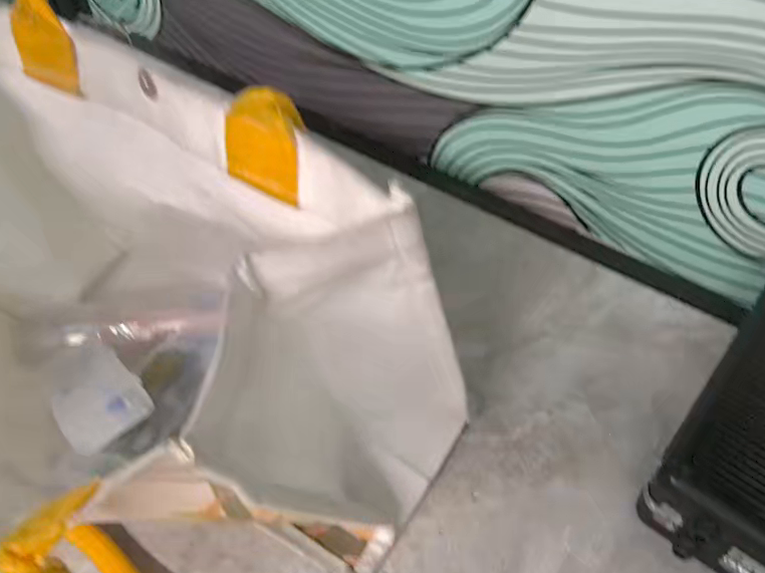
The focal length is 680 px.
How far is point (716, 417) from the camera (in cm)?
41.2
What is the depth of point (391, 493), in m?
0.428
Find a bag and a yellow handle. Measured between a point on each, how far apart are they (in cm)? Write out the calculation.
Bag: pixel (89, 183), depth ≈ 38.6 cm
Yellow handle: pixel (23, 559), depth ≈ 26.1 cm
Gap across the image ≈ 17.2 cm
Depth gap = 38.6 − 26.1 = 12.5 cm
Total distance = √(gap across the image² + depth gap²) = √(17.2² + 12.5²) = 21.3 cm
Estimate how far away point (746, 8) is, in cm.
40.7
